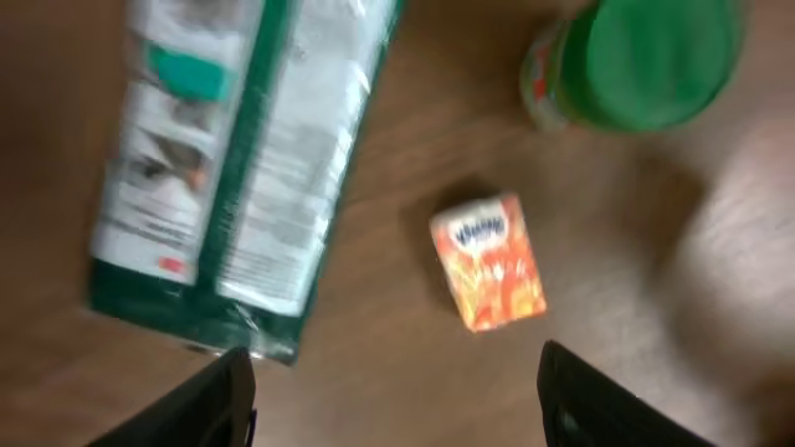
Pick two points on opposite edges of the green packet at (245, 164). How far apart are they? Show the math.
Physical span: about 13.2 cm
Endpoints: (119, 144), (342, 181)
Span in the image = sqrt((342 - 119)^2 + (181 - 144)^2) = 226 px
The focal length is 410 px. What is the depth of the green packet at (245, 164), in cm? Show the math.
Depth = focal length * physical span / span in the image = 410 * 13.2 / 226 = 23.9 cm
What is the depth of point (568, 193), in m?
0.263
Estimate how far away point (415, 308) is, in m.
0.273
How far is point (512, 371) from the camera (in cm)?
28.6
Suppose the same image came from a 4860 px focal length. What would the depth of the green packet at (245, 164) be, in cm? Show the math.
Depth = focal length * physical span / span in the image = 4860 * 13.2 / 226 = 283.9 cm
